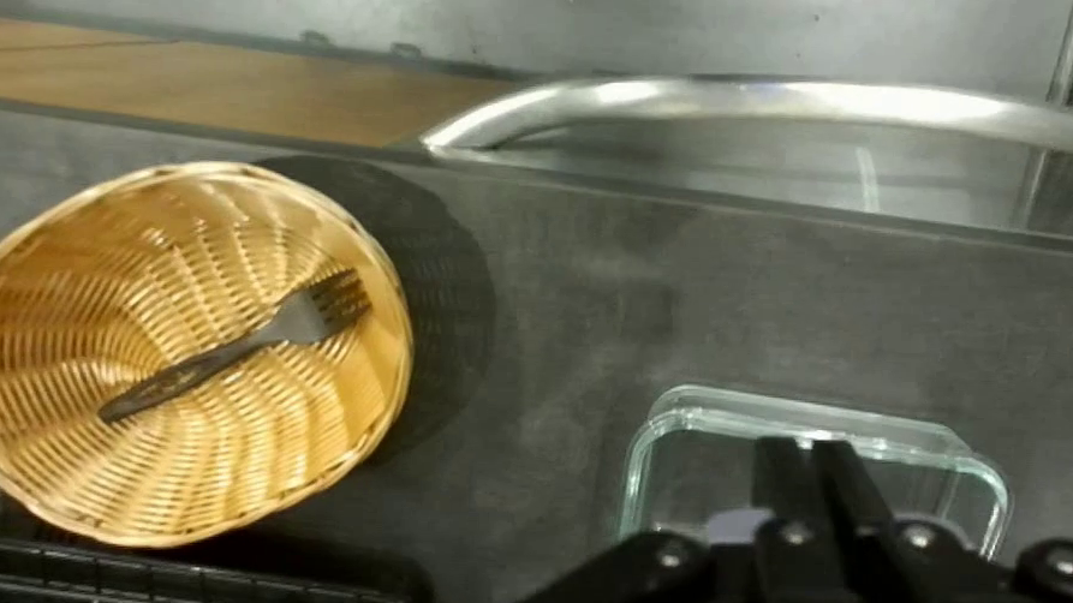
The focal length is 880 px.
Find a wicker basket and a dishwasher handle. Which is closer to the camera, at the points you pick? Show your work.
Wicker basket: at (151, 268), depth ~ 43.0 cm
Dishwasher handle: at (606, 100), depth ~ 47.8 cm
Compare the depths: 43.0 < 47.8
Closer to the camera: wicker basket
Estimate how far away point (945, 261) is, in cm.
41.6
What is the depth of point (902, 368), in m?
0.438
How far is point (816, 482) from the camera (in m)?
0.151
